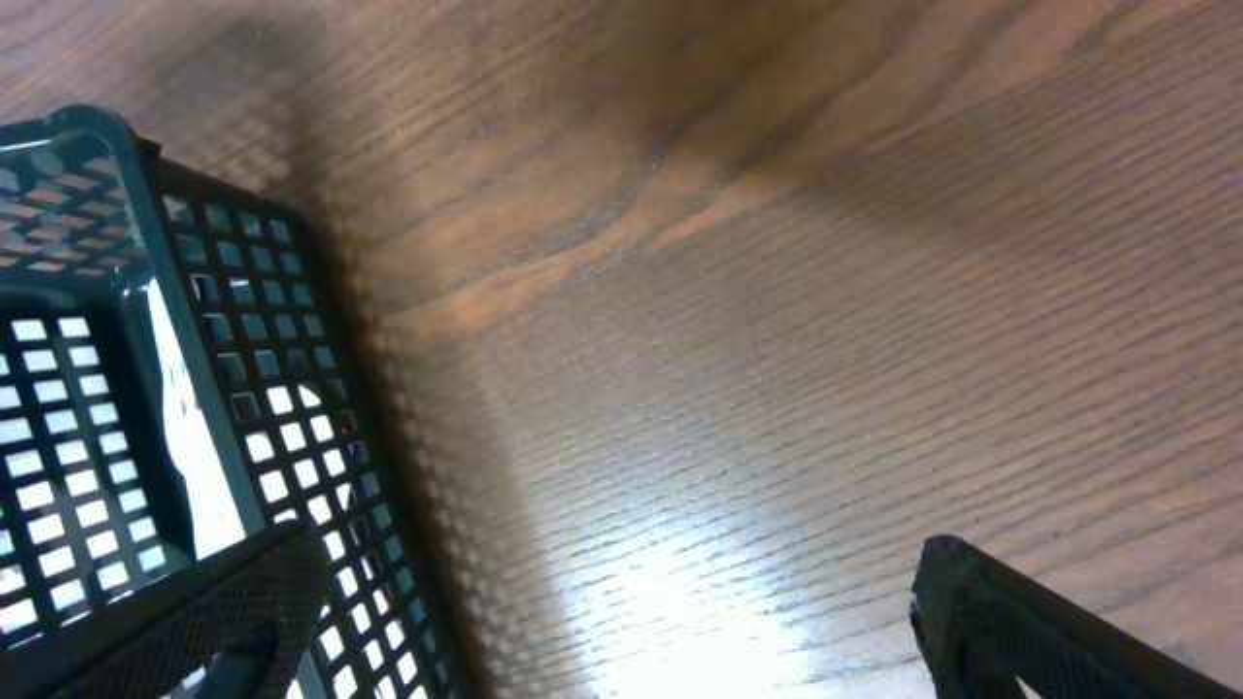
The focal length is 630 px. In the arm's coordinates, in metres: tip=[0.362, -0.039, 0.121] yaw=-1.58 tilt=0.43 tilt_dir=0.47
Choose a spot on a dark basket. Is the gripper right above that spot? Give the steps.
Dark basket: at (265, 362)
Where the gripper would land: (695, 429)
Error right in the image ≈ -0.130 m
Error up in the image ≈ 0.025 m
Image right, in the arm's axes = (cos(yaw), sin(yaw)) = (cos(-1.58), sin(-1.58)) = (-0.009, -1.000)
Image up, in the arm's axes = (-sin(yaw), cos(yaw)) = (1.000, -0.009)
Move = error right · image right + error up · image up = -0.130 · (-0.009, -1.000) + 0.025 · (1.000, -0.009) = (0.026, 0.130) m
Target = tip + move = (0.362, -0.039) + (0.026, 0.130) = (0.388, 0.091) m
Distance to move = √(0.026² + 0.130²) = 0.133 m
Lined up (within 0.02 m)? 0.133 ≥ 0.02, so no
